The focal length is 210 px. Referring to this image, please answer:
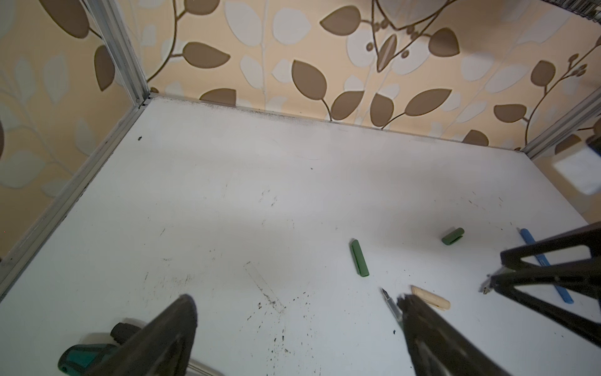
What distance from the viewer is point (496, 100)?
57.6cm

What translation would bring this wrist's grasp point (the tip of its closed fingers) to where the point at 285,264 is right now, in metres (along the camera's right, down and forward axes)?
(-0.023, 0.065, 0.244)

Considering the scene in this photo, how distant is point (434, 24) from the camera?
450 millimetres

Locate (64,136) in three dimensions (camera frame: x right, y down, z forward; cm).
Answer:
(-43.5, -8.8, 38.5)

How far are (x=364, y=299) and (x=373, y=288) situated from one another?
0.077ft

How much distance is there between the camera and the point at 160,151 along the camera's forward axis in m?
0.427

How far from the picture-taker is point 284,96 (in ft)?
1.865

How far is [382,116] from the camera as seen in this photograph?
0.613m

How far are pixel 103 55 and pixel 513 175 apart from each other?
106.2 cm

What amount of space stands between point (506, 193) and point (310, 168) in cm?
51.4

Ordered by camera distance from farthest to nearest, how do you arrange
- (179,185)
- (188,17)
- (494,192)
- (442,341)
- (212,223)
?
(494,192) > (188,17) > (179,185) > (212,223) > (442,341)

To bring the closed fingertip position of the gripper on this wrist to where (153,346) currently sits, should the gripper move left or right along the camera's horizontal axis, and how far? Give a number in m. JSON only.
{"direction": "left", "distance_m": 0.047}

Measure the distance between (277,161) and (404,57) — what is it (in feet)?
1.248

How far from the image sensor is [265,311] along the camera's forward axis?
29.4 cm

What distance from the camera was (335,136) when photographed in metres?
0.556

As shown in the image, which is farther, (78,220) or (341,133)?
(341,133)

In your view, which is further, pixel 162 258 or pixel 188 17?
pixel 188 17

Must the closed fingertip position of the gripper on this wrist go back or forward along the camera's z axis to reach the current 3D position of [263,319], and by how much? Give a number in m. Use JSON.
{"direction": "forward", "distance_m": 0.195}

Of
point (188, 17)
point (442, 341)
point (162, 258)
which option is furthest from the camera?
point (188, 17)

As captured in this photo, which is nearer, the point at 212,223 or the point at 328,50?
the point at 212,223

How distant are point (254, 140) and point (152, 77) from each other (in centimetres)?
31.7

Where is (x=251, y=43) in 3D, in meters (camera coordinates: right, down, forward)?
(-0.111, -0.307, 0.476)

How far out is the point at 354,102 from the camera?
58.3cm

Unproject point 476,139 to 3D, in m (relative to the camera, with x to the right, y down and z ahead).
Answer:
(0.567, -0.145, 0.671)

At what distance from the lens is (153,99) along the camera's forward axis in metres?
0.517

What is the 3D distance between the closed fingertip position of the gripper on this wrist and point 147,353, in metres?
0.055

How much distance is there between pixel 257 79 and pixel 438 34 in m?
0.427
